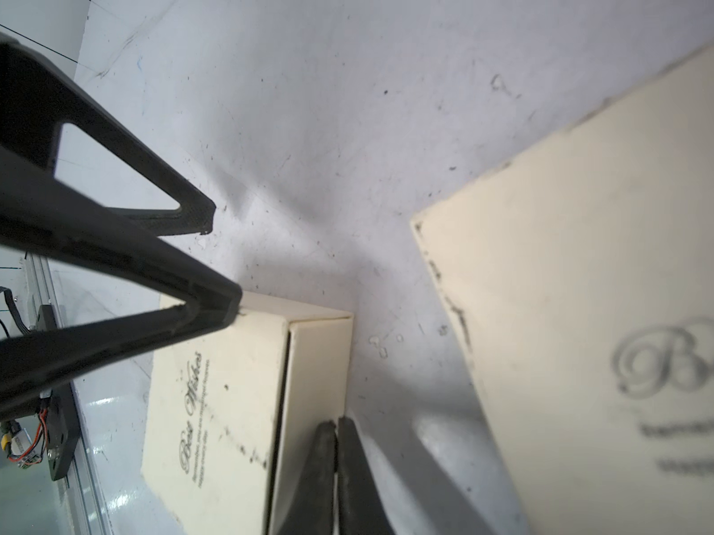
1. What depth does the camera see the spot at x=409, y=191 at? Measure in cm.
~10.3 centimetres
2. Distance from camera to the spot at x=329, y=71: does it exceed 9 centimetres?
yes
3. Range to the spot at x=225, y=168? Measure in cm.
~16.1 centimetres
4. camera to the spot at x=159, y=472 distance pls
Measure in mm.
~119 millimetres
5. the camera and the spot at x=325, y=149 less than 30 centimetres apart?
yes
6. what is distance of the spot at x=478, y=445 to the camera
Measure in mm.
~88 millimetres
